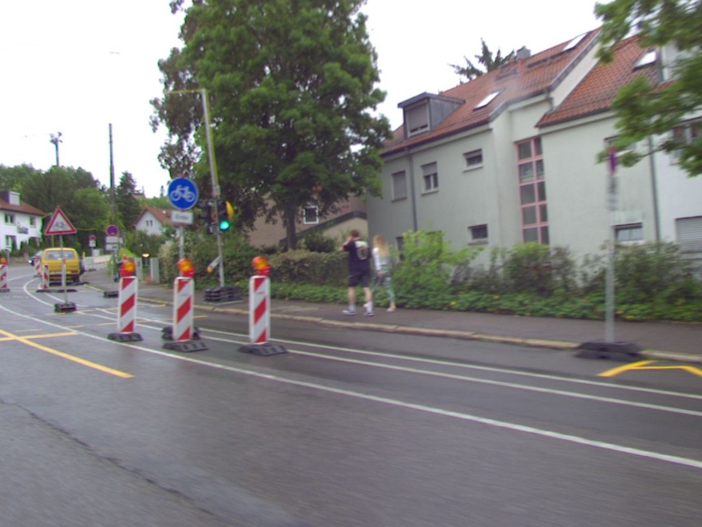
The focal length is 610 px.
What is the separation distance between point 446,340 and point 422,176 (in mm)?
14950

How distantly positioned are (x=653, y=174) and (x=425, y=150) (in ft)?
30.5

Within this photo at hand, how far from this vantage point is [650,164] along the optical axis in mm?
17289

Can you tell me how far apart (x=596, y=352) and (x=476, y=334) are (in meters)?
2.53

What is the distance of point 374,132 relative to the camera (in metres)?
20.3

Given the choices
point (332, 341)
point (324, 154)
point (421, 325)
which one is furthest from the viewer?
point (324, 154)

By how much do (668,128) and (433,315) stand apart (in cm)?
581

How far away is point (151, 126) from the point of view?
25489mm

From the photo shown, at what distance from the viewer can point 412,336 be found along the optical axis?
11178 millimetres

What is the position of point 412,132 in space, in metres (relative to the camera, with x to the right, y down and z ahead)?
(2.66, -5.44, 25.93)

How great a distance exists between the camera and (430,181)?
24334 millimetres

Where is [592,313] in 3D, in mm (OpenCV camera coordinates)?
(4495, 899, 11110)

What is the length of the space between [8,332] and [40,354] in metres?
4.27

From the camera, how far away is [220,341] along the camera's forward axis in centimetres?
1156

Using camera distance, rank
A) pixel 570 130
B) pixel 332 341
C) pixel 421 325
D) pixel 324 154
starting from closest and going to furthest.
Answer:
pixel 332 341 < pixel 421 325 < pixel 570 130 < pixel 324 154

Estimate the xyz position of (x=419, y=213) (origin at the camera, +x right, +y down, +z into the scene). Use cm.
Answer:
(281, -198, 2493)

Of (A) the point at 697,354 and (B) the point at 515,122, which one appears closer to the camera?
(A) the point at 697,354

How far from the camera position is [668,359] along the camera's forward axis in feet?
25.8

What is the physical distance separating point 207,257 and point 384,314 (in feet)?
32.9

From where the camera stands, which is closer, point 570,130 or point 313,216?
point 570,130

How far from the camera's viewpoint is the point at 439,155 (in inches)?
935

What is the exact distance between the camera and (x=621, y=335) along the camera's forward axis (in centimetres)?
923

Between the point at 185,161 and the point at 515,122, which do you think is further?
the point at 185,161
